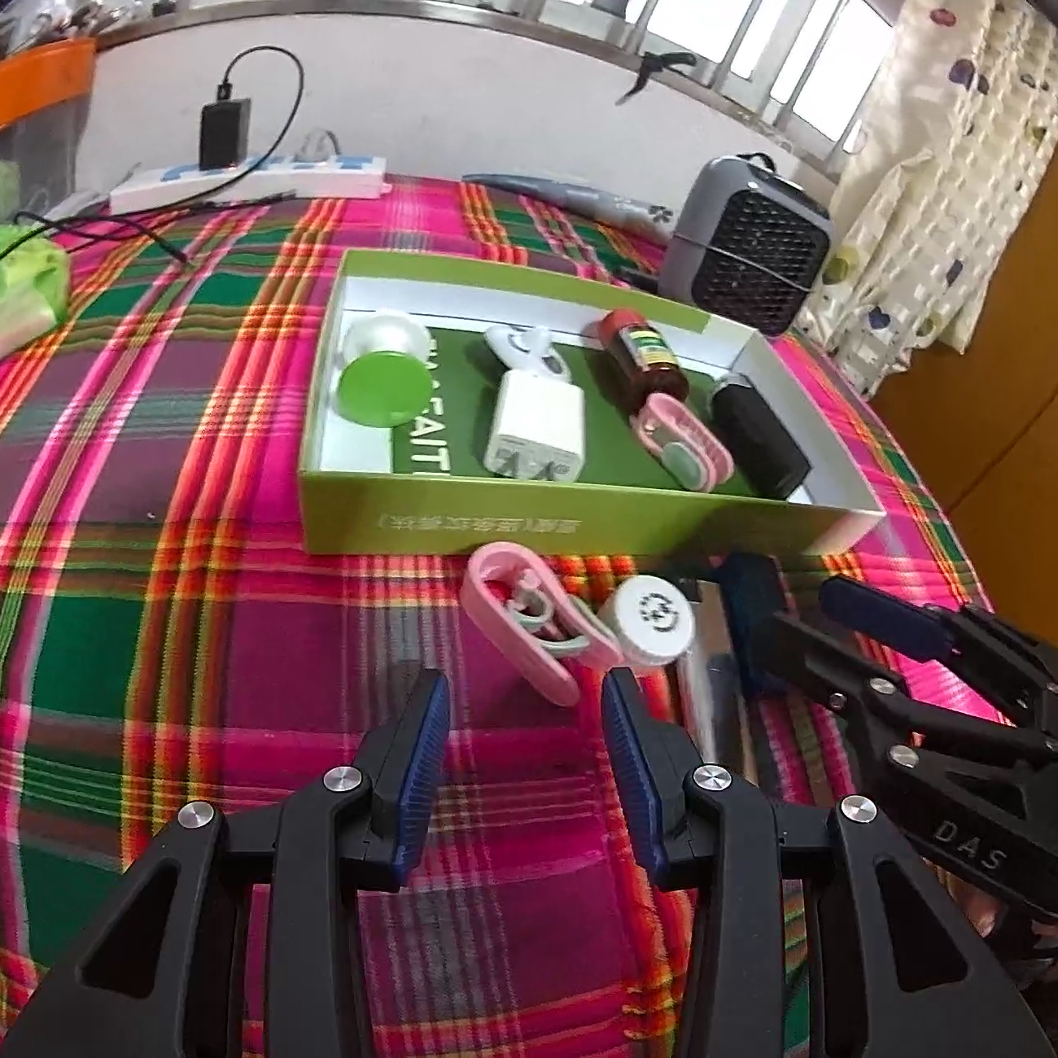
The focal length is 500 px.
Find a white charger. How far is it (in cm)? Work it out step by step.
Position in the image: (538, 427)
Opposite edges: (493, 418), (583, 439)
Apparent span = √((583 - 493)² + (439 - 418)²) = 92 px
Actual span ≈ 3.2 cm
Distance = focal length × actual span / apparent span = 500 × 3.2 / 92 = 17.4 cm
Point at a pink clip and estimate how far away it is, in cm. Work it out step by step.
Position in the image: (506, 563)
Opposite edges: (501, 652), (566, 592)
Apparent span = √((566 - 501)² + (652 - 592)²) = 88 px
Actual span ≈ 2.4 cm
Distance = focal length × actual span / apparent span = 500 × 2.4 / 88 = 13.6 cm
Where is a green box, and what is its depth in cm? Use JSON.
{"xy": [361, 504], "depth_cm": 12.4}
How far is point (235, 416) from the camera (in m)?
0.160
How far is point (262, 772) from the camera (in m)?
0.102
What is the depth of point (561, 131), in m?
0.465
